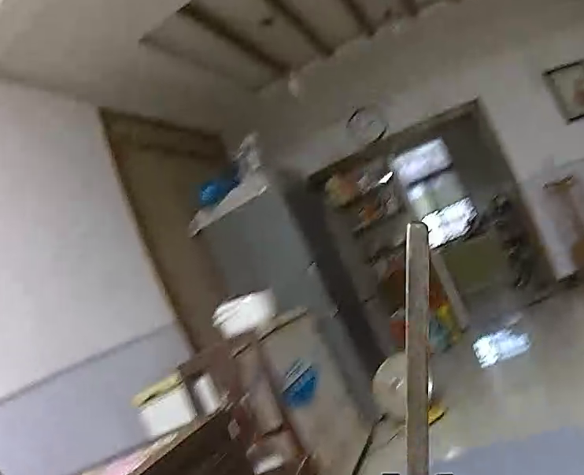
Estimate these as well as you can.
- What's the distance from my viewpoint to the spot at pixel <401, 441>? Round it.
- 244 centimetres.
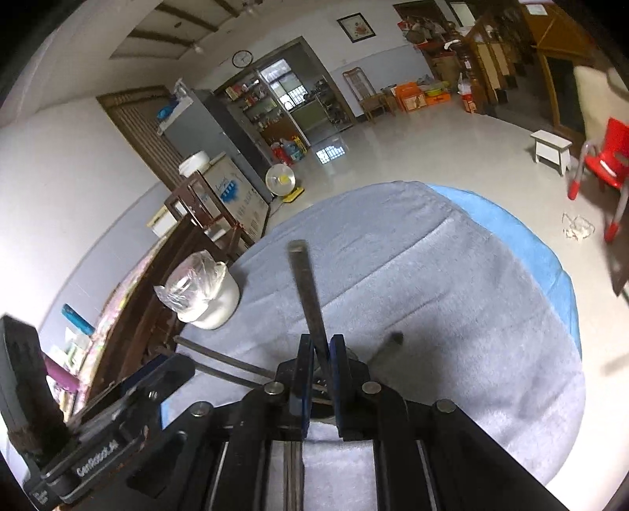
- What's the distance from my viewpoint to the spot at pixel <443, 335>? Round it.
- 27 centimetres.
